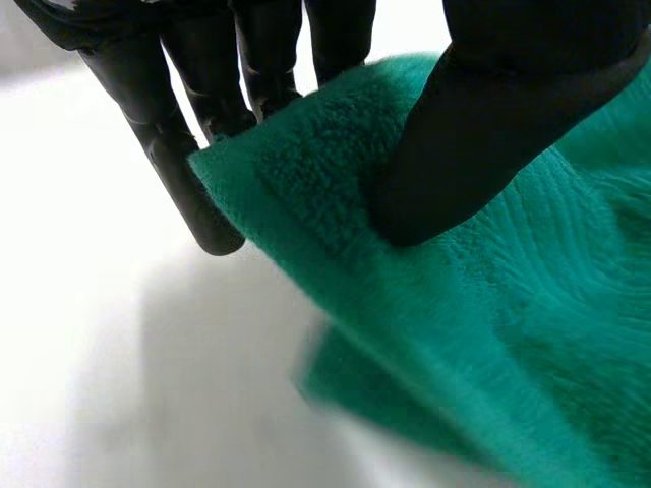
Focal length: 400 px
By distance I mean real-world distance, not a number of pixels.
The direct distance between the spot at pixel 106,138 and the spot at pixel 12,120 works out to 18.1 cm.
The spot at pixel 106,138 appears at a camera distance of 36.5 cm.
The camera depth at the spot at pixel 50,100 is 48.3 cm.
